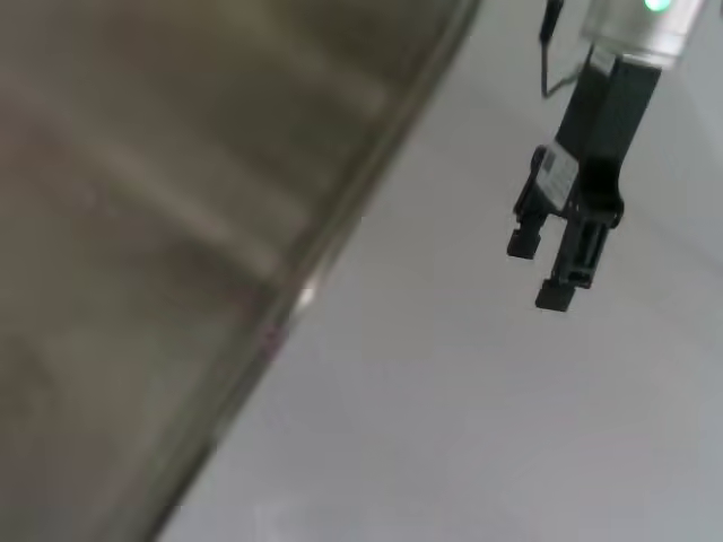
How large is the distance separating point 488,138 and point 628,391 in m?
0.263

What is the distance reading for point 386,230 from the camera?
1.978 ft

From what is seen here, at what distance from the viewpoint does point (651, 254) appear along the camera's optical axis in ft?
2.140

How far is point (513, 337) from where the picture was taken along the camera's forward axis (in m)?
0.607

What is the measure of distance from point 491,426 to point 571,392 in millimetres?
81

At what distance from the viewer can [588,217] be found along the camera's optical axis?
0.388m

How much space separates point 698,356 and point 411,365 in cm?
27.3

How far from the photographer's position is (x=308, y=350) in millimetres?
569

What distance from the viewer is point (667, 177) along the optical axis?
671mm

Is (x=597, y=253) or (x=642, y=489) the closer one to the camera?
(x=597, y=253)

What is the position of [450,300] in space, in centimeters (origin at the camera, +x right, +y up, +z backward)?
(7.1, -2.5, -60.2)

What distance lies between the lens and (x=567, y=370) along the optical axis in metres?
0.611

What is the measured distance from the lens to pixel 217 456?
52.4 cm

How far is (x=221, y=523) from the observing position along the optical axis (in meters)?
0.501

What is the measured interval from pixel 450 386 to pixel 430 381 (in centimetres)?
1.8

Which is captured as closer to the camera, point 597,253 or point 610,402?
point 597,253

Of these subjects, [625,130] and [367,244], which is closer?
[625,130]

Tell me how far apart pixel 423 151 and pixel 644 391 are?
0.294 metres

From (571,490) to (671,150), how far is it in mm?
341

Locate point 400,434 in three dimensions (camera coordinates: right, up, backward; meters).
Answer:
(0.026, -0.134, -0.566)

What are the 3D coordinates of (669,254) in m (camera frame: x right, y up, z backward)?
(0.285, 0.017, -0.656)
